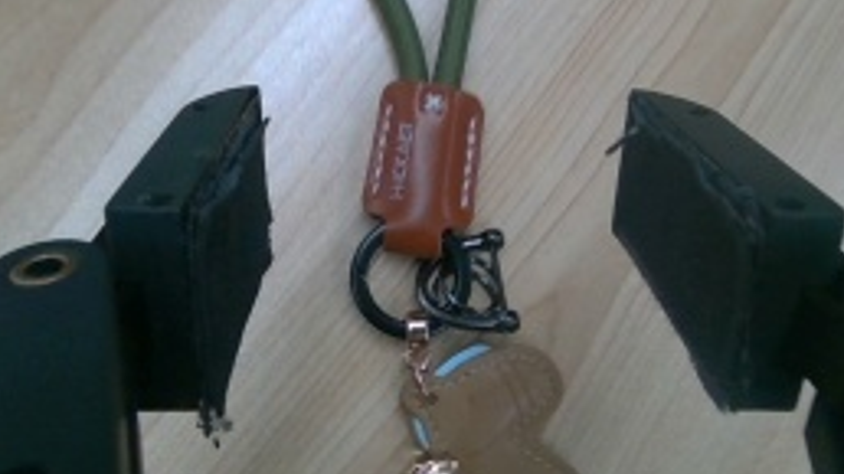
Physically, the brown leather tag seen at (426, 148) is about four centimetres in length.
